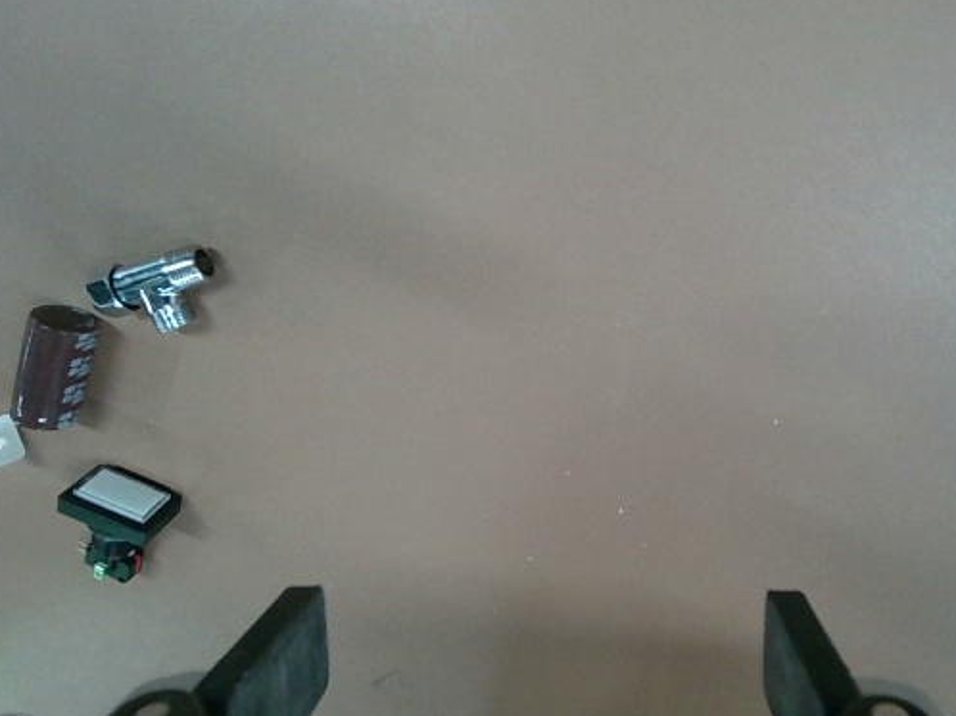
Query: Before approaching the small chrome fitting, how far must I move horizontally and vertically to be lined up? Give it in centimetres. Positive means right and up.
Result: (-20.8, 7.6)
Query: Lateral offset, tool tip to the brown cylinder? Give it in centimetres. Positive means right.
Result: -25.7
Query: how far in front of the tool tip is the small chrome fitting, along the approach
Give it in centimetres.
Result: 20.9
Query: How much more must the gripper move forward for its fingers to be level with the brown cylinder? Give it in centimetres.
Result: 21.3
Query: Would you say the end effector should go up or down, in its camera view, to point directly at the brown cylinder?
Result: up
